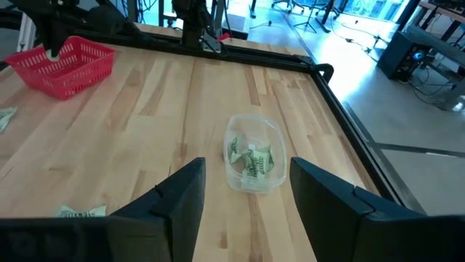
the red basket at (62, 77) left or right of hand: left
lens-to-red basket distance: 41.3 centimeters
